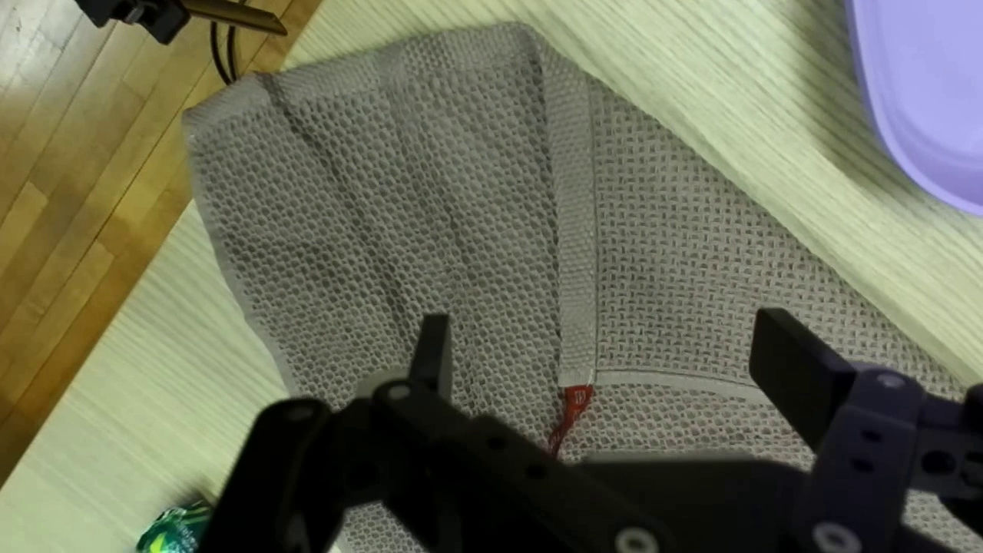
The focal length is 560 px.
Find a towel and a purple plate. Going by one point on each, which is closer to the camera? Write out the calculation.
Towel: at (431, 177), depth ≈ 25.1 cm
Purple plate: at (916, 37), depth ≈ 20.9 cm
Comparison: 20.9 < 25.1
Closer: purple plate
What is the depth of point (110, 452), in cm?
33.4
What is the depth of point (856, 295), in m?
0.231
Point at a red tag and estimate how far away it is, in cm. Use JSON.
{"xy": [578, 394], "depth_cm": 26.2}
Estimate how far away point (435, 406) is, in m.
0.105
